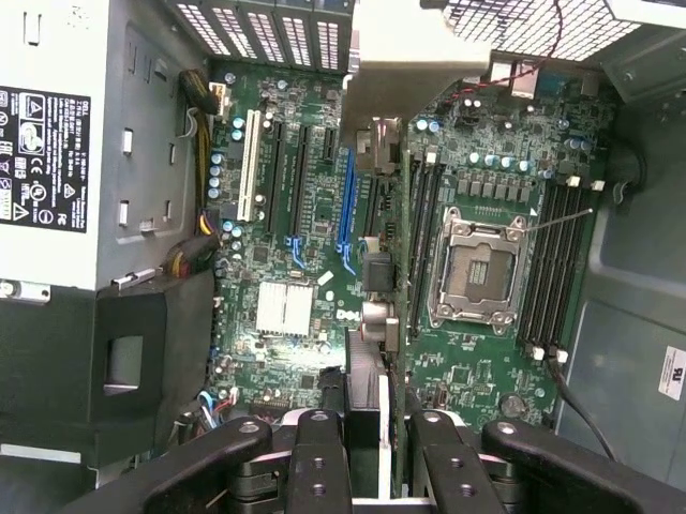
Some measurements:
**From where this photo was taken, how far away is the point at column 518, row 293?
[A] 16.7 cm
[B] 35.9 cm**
B

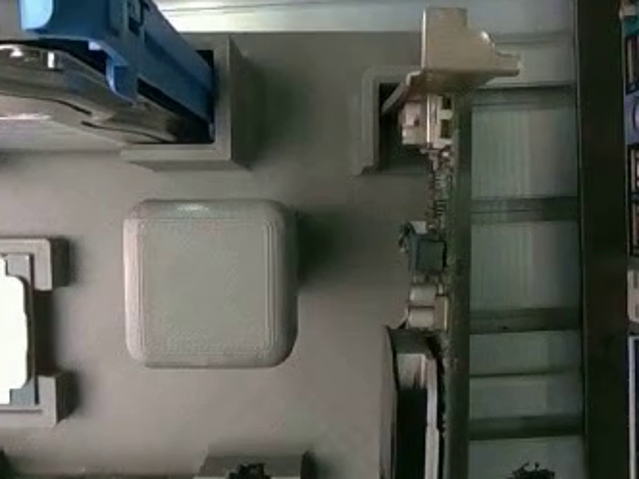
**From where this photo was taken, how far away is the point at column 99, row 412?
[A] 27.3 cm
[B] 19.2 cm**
A

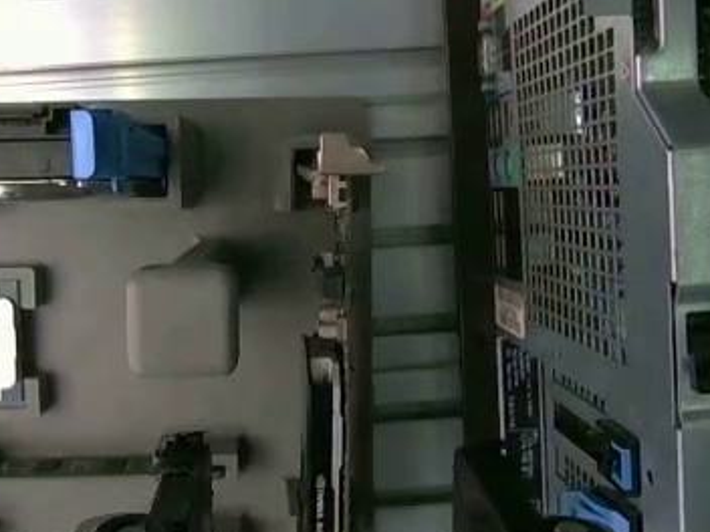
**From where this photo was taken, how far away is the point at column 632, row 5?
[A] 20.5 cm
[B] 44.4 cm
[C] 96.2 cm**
A

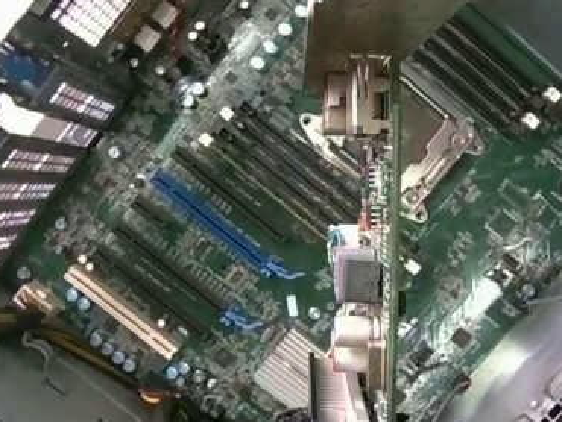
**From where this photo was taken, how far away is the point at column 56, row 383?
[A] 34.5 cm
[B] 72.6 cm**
A

